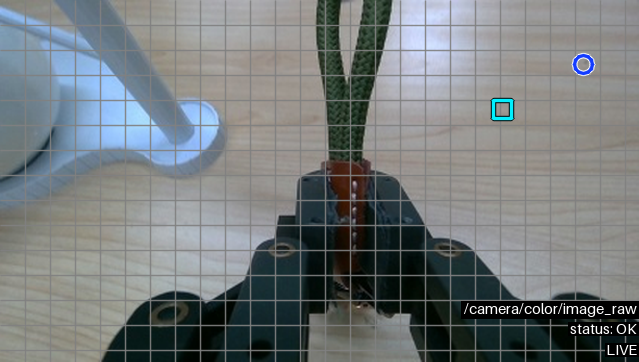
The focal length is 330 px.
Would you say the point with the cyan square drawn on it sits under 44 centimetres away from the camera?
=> yes
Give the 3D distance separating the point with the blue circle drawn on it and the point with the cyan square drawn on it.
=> around 7.8 centimetres
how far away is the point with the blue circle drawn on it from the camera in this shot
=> around 24.1 centimetres
